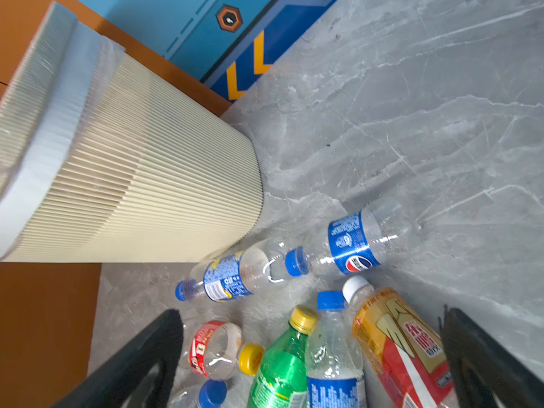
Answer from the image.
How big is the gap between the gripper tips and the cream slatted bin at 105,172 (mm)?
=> Approx. 266 mm
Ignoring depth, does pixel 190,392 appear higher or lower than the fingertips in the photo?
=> Lower
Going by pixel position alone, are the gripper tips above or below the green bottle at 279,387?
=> Above
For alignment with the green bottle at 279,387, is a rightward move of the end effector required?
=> No
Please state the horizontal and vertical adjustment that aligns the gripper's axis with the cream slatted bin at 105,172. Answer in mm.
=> Left 199 mm and down 32 mm
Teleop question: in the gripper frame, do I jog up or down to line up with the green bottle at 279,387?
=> Down
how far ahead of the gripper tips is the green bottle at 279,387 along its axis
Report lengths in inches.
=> Approx. 3.4 in
